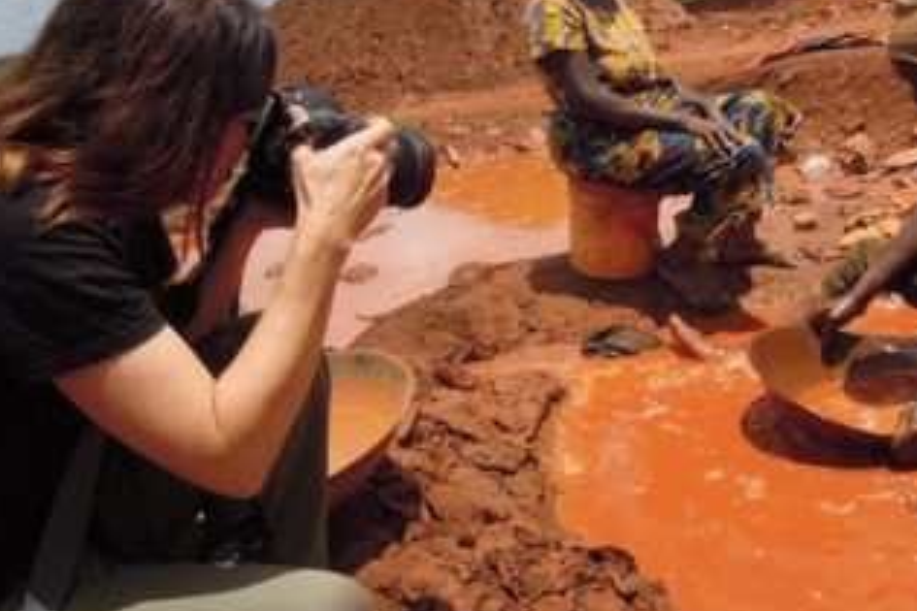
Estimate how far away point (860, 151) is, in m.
5.934
